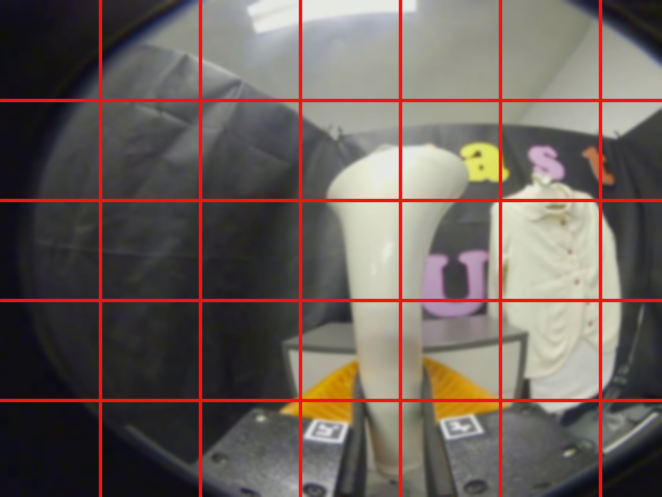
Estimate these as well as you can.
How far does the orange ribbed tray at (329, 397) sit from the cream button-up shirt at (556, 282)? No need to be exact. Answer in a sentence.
As the crow flies, the cream button-up shirt at (556, 282) to the orange ribbed tray at (329, 397) is 65 centimeters.
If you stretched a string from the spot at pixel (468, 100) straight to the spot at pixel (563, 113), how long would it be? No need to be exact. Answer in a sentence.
The real-world distance between the spot at pixel (468, 100) and the spot at pixel (563, 113) is approximately 99 centimeters.
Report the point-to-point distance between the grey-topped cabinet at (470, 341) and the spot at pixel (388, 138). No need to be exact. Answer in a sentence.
A string stretched from the grey-topped cabinet at (470, 341) to the spot at pixel (388, 138) would measure 108 centimeters.
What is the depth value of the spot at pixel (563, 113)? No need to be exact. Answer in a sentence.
The distance between the lens and the spot at pixel (563, 113) is 102 centimeters.
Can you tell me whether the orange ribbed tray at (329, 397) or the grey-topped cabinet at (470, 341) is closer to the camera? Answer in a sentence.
Comparing the orange ribbed tray at (329, 397) and the grey-topped cabinet at (470, 341), the smaller distance from the camera belongs to the orange ribbed tray.
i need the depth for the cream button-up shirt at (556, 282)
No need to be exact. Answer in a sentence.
The distance between the lens and the cream button-up shirt at (556, 282) is 42 centimeters.
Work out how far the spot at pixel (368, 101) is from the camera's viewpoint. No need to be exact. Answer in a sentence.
By my estimate, the spot at pixel (368, 101) is 189 centimeters from the camera.
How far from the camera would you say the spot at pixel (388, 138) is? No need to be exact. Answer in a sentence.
The camera is separated from the spot at pixel (388, 138) by 106 centimeters.
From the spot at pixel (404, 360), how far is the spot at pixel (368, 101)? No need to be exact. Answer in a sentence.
Measured point to point, the spot at pixel (404, 360) and the spot at pixel (368, 101) are 244 centimeters apart.
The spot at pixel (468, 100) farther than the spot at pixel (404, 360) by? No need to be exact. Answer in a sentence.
The difference in camera distance, the spot at pixel (468, 100) minus the spot at pixel (404, 360), is 161 centimeters.
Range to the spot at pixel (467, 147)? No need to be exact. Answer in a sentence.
Measured from the camera, the spot at pixel (467, 147) is 91 centimeters away.
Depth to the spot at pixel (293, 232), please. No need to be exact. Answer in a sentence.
In this image, the depth of the spot at pixel (293, 232) is roughly 79 centimeters.
